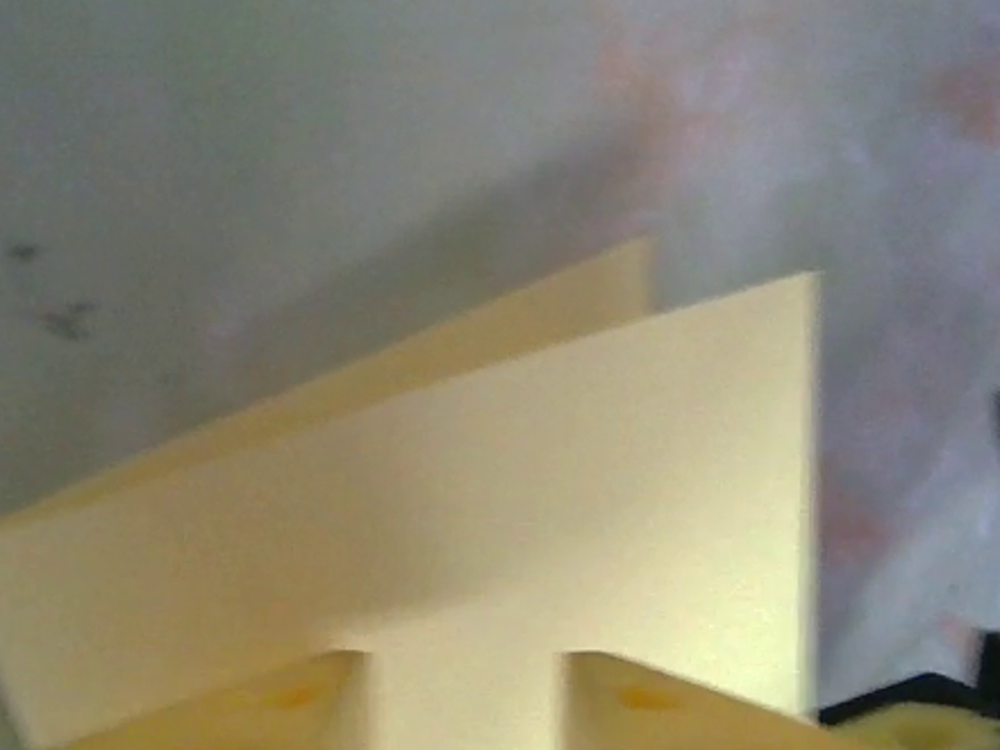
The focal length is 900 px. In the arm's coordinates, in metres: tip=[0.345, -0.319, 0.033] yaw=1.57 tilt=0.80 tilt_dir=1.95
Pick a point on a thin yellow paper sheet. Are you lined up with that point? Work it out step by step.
Thin yellow paper sheet: at (603, 292)
Going straight down, the gripper lands at: (364, 580)
Gap right in the image ≈ 0.044 m
Gap up in the image ≈ 0.031 m
Image right, in the arm's axes = (cos(yaw), sin(yaw)) = (cos(1.57), sin(1.57)) = (0.001, 1.000)
Image up, in the arm's axes = (-sin(yaw), cos(yaw)) = (-1.000, 0.001)
Move = gap right × image right + gap up × image up = 0.044 × (0.001, 1.000) + 0.031 × (-1.000, 0.001) = (-0.031, 0.044) m
Goal = tip + move = (0.345, -0.319) + (-0.031, 0.044) = (0.314, -0.275) m
Length of the move = √((-0.031)² + 0.044²) = 0.054 m
Lined up (within 0.02 m)? 0.054 ≥ 0.02, so no
